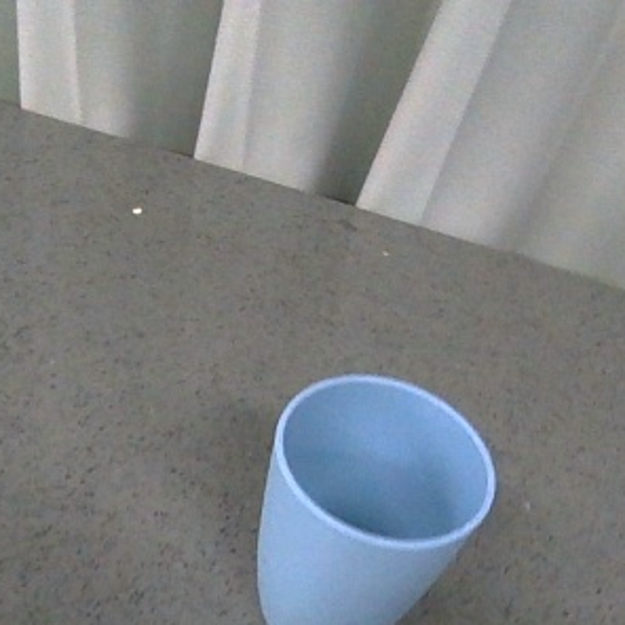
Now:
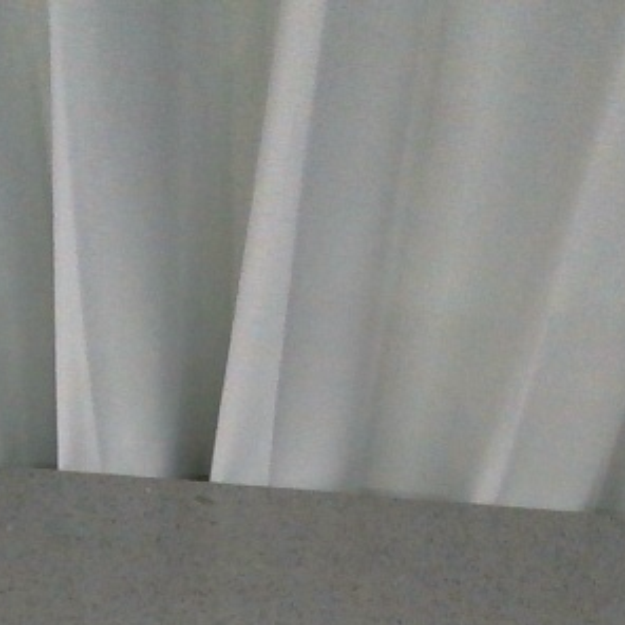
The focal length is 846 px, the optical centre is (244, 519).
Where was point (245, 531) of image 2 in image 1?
[387, 268]
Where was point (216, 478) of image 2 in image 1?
[364, 204]
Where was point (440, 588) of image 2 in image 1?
[583, 374]
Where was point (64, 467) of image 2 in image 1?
[201, 157]
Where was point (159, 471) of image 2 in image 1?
[301, 184]
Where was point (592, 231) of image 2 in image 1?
out of view
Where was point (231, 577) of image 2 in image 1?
[365, 314]
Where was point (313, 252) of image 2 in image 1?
out of view
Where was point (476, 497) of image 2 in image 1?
out of view
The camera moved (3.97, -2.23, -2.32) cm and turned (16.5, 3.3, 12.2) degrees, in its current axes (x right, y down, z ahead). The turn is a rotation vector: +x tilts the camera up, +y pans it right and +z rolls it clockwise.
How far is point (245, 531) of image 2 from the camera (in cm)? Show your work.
Match in image 1: (387, 268)
Lens distortion: small
Without the rotation = (387, 268) rotated by (-16.5, -3.3, -12.2) degrees = (304, 500)
Shift in x = 304 − 245 = 59 px
Pixels from centre = 304 − 244 = 60 px
Depth = (focal length × move right − pixels from centre × move ahead) ÷ shift = (846 × 3.97 − 60 × (-2.32)) ÷ 59 = (3358.62 − (-139.2)) ÷ 59 = 3497.82 ÷ 59 = 59.3 cm
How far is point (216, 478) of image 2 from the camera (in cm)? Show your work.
Match in image 1: (364, 204)
Lens distortion: small
Without the rotation = (364, 204) rotated by (-16.5, -3.3, -12.2) degrees = (269, 449)
Shift in x = 269 − 216 = 53 px
Pixels from centre = 269 − 244 = 25 px
Depth = (focal length × move right − pixels from centre × move ahead) ÷ shift = (846 × 3.97 − 25 × (-2.32)) ÷ 53 = (3358.62 − (-58)) ÷ 53 = 3416.62 ÷ 53 = 64.5 cm
